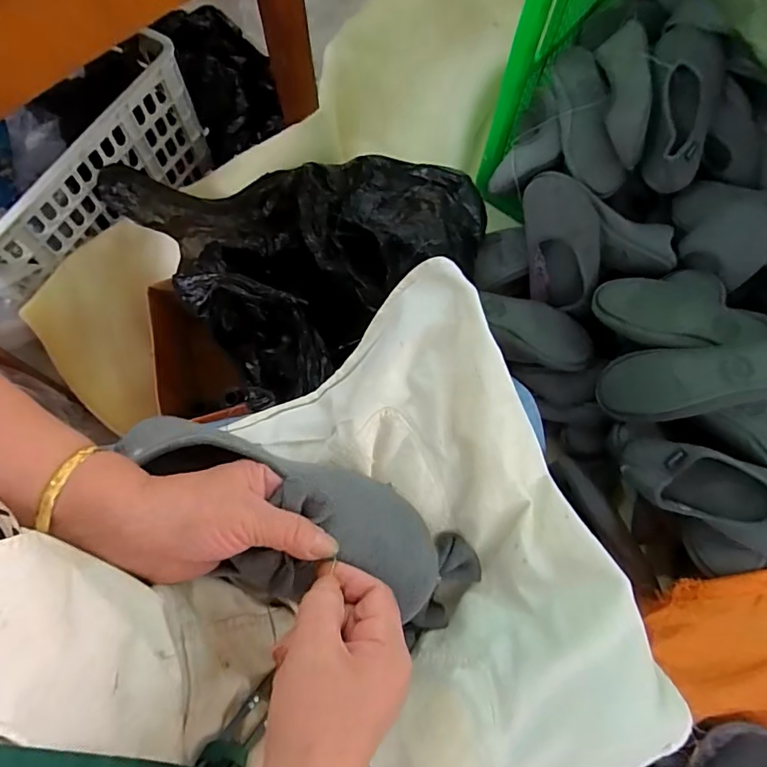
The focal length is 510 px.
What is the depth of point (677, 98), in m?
0.696
